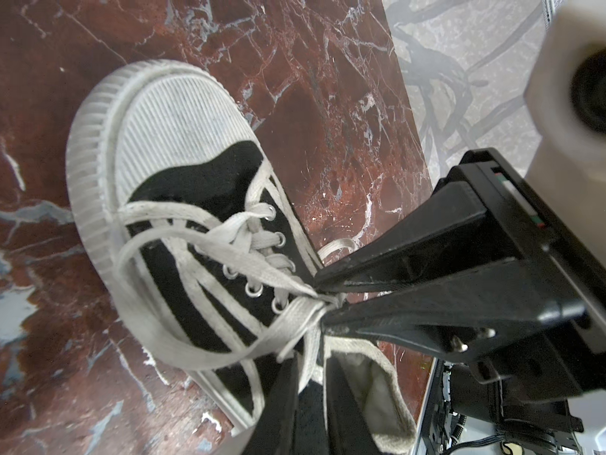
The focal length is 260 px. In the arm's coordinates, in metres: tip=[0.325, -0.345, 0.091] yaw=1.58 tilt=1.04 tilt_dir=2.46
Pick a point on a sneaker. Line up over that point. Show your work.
Sneaker: pixel (205, 259)
Where the gripper would land: (268, 364)
Gap right in the image ~ -0.025 m
Gap up in the image ~ 0.040 m
Image right, in the arm's axes = (cos(yaw), sin(yaw)) = (cos(1.58), sin(1.58)) = (-0.009, 1.000)
Image up, in the arm's axes = (-sin(yaw), cos(yaw)) = (-1.000, -0.009)
Move = gap right * image right + gap up * image up = -0.025 * (-0.009, 1.000) + 0.040 * (-1.000, -0.009) = (-0.040, -0.025) m
Target = tip + move = (0.325, -0.345) + (-0.040, -0.025) = (0.285, -0.370) m
Length of the move = sqrt((-0.040)**2 + (-0.025)**2) = 0.047 m
Lined up to begin with (within 0.02 m)? 0.047 >= 0.02, so no
